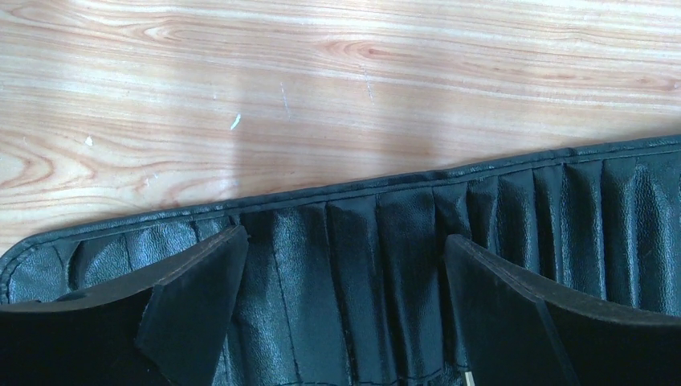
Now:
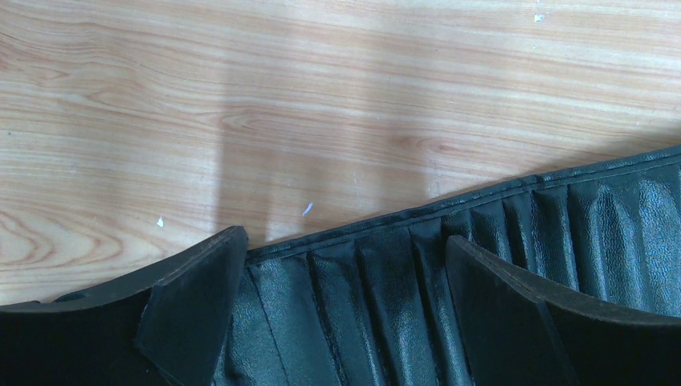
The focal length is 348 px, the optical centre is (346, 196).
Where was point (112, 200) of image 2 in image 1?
[40, 119]
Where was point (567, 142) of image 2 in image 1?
[508, 41]
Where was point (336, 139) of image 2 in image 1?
[261, 47]
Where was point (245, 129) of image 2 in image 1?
[168, 40]
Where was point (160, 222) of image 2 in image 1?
[88, 141]
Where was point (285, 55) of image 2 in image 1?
out of view
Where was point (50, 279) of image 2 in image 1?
out of view
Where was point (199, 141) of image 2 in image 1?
[123, 55]
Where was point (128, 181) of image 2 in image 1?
[55, 98]
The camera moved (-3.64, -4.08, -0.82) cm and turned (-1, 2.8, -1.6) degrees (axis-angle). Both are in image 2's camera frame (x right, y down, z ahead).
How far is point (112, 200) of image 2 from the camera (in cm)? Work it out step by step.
Same point in image 1: (40, 119)
Lens distortion: small
Corrected for the turn = (40, 119) rotated by (1, -2.8, 1.6) degrees = (10, 100)
Disparity in x = 10 - 112 = -102 px
Pixels from centre = 10 - 346 = -336 px
Depth = (focal length * move right - pixels from centre * move ahead) / disparity = (348 * (-3.64) - (-336) * (-0.82)) / (-102) = (-1266.72 - 275.52) / (-102) = -1542.24 / (-102) = 15.1 cm
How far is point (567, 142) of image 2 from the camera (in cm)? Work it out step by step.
Same point in image 1: (508, 41)
Lens distortion: small
Corrected for the turn = (508, 41) rotated by (1, -2.8, 1.6) degrees = (493, 41)
Disparity in y = 41 - 142 = -101 px
Pixels from centre = 41 - 196 = -155 px
Depth = (focal length * move down - pixels from centre * move ahead) / disparity = (348 * (-4.08) - (-155) * (-0.82)) / (-101) = (-1419.84 - 127.1) / (-101) = -1546.94 / (-101) = 15.3 cm
